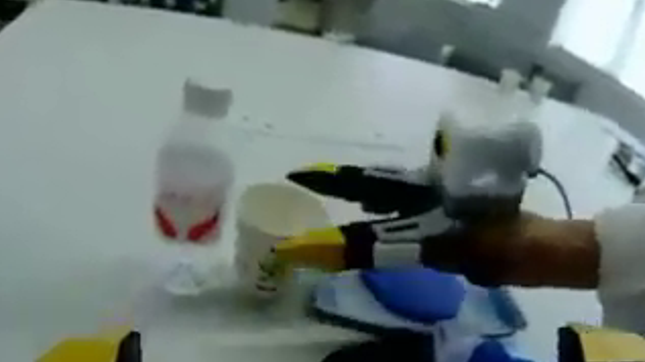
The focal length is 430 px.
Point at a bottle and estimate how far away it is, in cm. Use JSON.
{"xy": [196, 169], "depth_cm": 26.5}
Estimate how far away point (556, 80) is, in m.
2.626
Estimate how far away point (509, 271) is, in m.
0.302
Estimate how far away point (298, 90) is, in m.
0.791
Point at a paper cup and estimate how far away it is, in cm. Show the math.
Location: (277, 210)
Endpoints: (236, 275), (301, 189)
Size in the image = sqrt((301 - 236)^2 + (275 - 189)^2) = 108 px
Physical size ≈ 8.9 cm
Distance from the camera = focal length * physical size / size in the image = 430 * 8.9 / 108 = 35.4 cm
